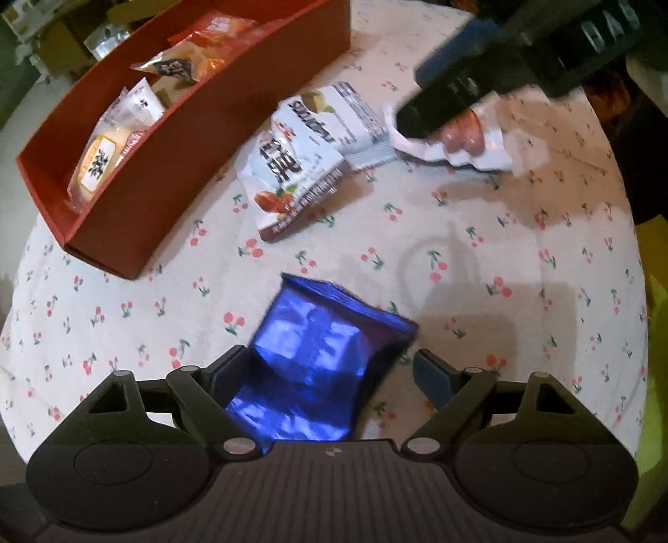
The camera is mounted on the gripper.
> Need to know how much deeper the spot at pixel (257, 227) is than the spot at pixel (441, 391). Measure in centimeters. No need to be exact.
8 centimeters
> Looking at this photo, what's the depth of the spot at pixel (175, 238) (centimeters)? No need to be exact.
19 centimeters
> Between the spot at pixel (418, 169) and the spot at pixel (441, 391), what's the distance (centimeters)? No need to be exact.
15 centimeters
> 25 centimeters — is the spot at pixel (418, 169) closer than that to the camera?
yes
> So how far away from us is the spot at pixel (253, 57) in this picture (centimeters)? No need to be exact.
16 centimeters
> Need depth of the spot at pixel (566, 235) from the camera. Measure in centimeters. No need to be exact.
18 centimeters
